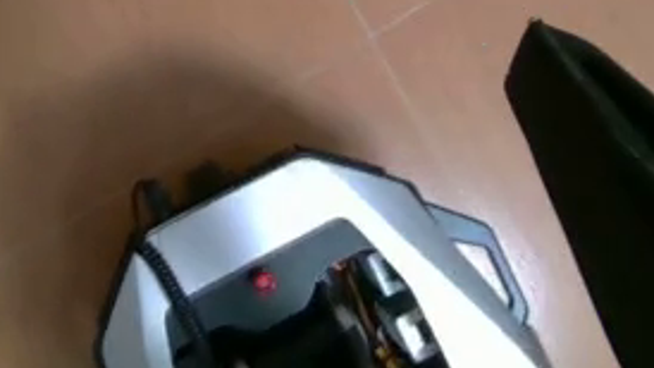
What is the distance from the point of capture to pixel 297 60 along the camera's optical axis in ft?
4.154

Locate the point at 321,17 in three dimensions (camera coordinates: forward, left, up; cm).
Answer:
(126.8, 1.1, 27.0)

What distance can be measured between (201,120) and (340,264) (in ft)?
1.058

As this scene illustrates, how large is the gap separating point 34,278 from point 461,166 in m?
0.719

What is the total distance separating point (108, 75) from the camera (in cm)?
118.7

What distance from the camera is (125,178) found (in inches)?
47.88

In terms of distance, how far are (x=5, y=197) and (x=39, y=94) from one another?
17.0 cm

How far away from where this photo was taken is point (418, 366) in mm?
1160

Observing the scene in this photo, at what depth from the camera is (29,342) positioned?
3.968 feet

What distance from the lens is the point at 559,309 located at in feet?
4.756

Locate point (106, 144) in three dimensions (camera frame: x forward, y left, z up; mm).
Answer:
(1201, 347, 61)

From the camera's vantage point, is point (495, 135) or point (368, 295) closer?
point (368, 295)

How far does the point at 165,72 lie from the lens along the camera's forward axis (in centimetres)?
121.1

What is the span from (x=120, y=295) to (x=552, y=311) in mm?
773

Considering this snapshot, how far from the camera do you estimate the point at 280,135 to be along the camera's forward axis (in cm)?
127.3

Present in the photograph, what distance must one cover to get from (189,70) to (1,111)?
304 mm

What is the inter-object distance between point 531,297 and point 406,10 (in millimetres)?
526

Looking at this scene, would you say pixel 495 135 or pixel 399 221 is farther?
pixel 495 135

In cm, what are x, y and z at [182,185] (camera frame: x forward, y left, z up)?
(124.0, 23.1, -0.1)

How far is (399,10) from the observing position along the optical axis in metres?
1.303

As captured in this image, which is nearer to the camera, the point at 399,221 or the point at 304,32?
the point at 399,221
